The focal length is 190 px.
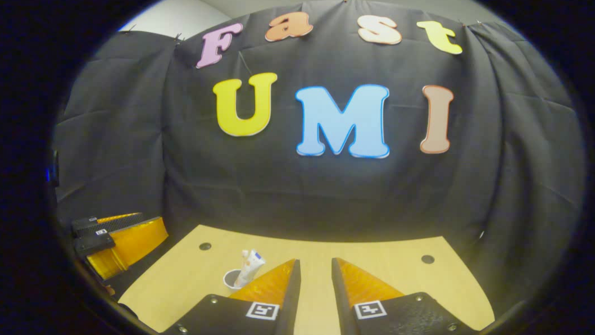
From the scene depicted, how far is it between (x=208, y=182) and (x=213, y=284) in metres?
0.529

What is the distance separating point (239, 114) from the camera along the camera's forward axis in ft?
2.355

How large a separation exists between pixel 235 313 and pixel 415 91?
74.3cm

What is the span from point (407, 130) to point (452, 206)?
0.401m

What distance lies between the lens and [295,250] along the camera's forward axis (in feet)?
2.034

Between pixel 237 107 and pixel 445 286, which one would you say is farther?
pixel 237 107

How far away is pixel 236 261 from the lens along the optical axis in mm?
555

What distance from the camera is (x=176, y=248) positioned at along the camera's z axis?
58.4cm

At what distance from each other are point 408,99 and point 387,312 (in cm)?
67.9

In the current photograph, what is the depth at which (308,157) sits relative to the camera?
2.150 ft

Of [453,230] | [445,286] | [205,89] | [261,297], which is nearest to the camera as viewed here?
[261,297]

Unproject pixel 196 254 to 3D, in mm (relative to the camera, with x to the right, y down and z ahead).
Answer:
(-405, 366, 566)

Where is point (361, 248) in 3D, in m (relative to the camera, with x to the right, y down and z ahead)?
(0.241, 0.341, 0.607)

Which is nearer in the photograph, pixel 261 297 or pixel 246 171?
pixel 261 297

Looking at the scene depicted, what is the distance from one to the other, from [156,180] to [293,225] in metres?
0.913

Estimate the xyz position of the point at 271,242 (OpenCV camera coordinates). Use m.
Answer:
(-0.108, 0.334, 0.677)

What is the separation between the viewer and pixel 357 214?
0.635 metres

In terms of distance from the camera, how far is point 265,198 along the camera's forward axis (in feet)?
2.395

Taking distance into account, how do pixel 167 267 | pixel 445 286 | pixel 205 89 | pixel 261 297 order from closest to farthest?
pixel 261 297, pixel 445 286, pixel 167 267, pixel 205 89

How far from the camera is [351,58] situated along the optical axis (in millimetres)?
554

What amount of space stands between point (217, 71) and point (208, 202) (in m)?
0.737

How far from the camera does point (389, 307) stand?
0.174ft

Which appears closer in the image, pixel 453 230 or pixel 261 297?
pixel 261 297
